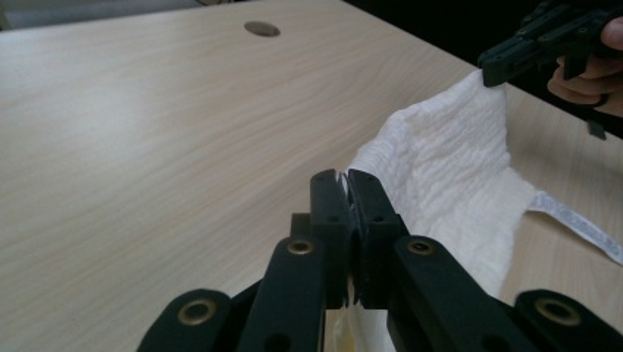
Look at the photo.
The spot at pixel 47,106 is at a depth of 0.244 meters.
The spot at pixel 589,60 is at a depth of 0.269 meters.
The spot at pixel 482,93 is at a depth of 0.262 meters.
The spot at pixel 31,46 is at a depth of 0.291 meters.
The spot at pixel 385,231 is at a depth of 0.076 meters.
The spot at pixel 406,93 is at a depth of 0.394 meters.
